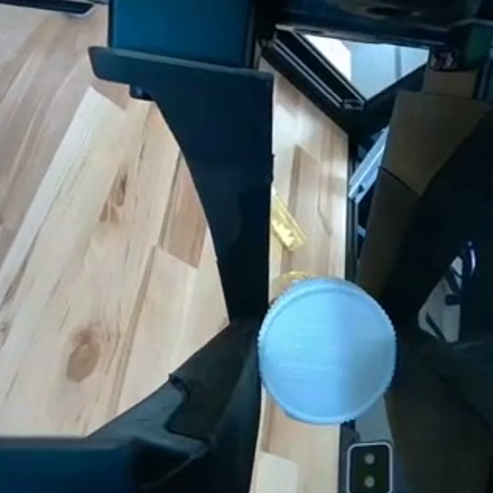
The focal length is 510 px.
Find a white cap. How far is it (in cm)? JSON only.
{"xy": [327, 333], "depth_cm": 9.3}
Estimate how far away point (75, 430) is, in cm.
29.7
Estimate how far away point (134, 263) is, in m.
0.367
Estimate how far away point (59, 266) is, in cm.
32.6
